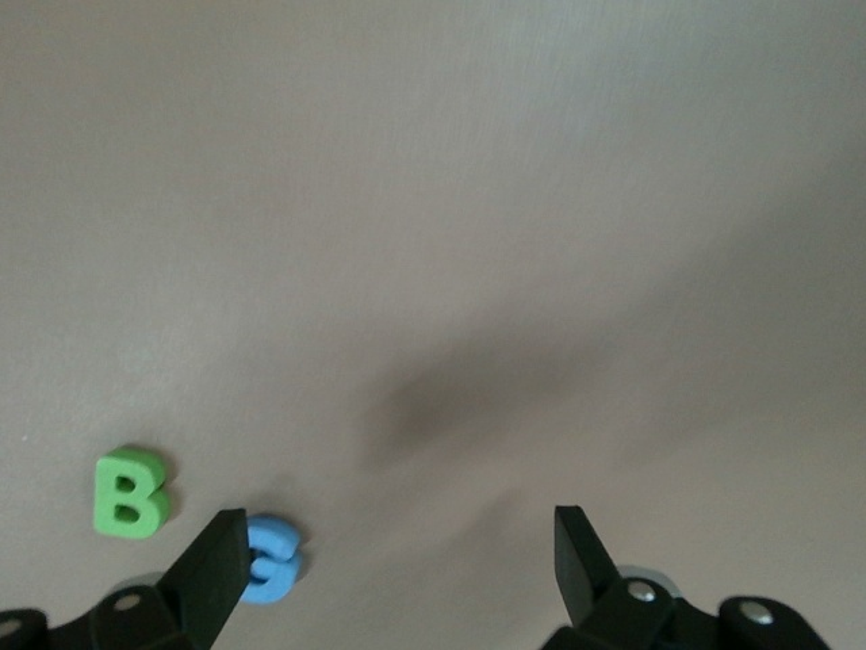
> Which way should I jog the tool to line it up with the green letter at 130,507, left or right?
I'd say left.
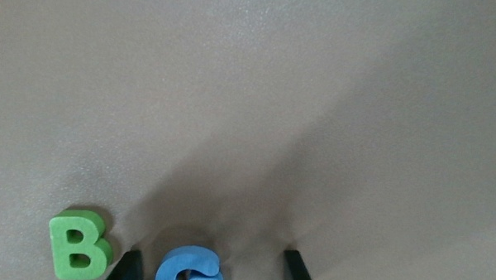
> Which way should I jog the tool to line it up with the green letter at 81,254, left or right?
I'd say left.
